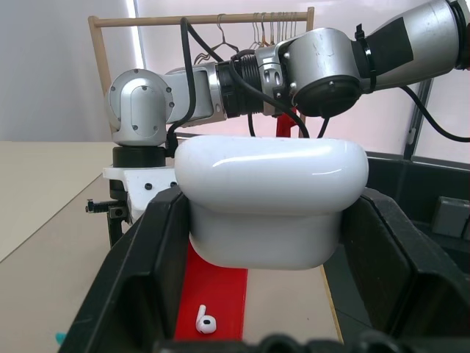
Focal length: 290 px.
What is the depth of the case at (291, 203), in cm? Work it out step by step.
Actual size: about 4.5 cm
Edges: (189, 201), (350, 205)
Apparent size = sqrt((350 - 189)^2 + (205 - 201)^2) = 161 px
Distance = focal length * actual size / apparent size = 290 * 4.5 / 161 = 8.1 cm
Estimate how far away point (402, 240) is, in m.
0.064
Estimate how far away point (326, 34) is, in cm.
26.6
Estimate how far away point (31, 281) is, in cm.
30.3
